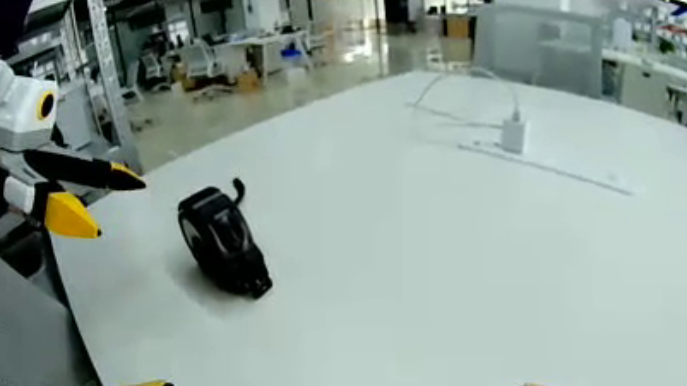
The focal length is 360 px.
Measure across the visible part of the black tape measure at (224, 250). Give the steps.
True size ~ 10.0 cm
Edge pixels: (206, 187), (236, 292)
Apparent size = sqrt((236 - 206)**2 + (292 - 187)**2) = 109 px
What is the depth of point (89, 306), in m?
0.309
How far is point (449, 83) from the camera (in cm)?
96.7
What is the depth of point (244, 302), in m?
0.307
